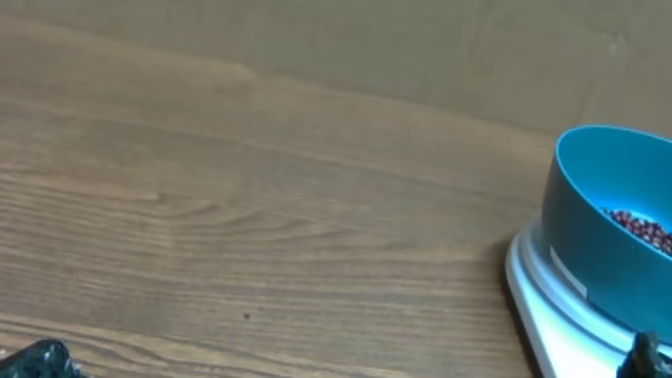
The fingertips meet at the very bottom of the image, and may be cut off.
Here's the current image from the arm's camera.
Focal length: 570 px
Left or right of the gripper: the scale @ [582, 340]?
right
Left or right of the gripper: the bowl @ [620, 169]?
right
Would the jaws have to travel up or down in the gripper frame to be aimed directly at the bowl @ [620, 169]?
down
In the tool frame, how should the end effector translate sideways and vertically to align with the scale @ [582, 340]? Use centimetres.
right by 13.4; down by 15.9
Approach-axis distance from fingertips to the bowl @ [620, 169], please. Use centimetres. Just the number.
30.3
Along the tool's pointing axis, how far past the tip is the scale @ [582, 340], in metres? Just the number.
0.181
